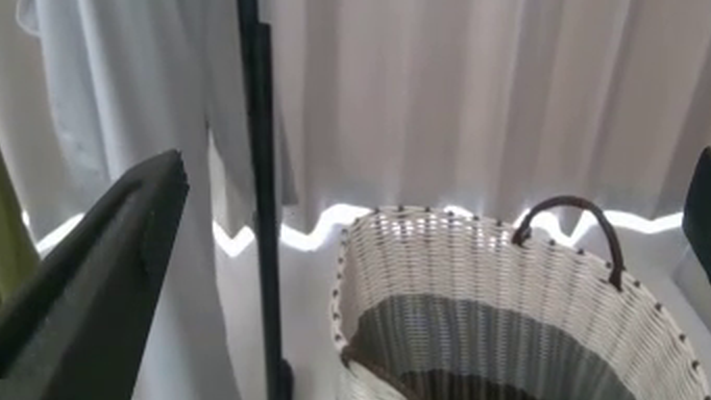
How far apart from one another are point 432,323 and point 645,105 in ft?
2.718

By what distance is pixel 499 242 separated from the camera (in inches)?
35.62

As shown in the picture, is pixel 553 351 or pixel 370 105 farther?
pixel 370 105

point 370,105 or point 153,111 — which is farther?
point 370,105

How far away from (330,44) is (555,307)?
0.728m

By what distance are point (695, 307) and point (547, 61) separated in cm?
63.4

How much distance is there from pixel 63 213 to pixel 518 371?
110.6cm

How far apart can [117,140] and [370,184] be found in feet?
3.363

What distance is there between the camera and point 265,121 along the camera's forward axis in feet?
2.352

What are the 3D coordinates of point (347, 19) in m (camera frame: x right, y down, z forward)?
(-0.014, -0.361, 1.335)

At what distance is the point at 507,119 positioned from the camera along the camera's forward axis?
146.9 cm

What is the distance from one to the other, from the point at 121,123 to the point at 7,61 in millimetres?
942

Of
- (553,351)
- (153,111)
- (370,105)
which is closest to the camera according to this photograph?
(153,111)

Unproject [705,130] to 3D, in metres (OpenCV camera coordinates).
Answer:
(0.838, -0.167, 1.549)

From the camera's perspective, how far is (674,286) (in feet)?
4.959

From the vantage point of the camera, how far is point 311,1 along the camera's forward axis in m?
1.299

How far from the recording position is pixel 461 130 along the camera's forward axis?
1516 millimetres

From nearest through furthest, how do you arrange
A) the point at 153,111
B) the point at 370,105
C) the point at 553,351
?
the point at 153,111
the point at 553,351
the point at 370,105

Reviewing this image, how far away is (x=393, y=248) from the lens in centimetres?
95.5

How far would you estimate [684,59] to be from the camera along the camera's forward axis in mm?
1429

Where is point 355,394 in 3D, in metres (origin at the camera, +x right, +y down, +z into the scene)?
(0.002, 0.206, 0.716)

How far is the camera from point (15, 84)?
1397 millimetres
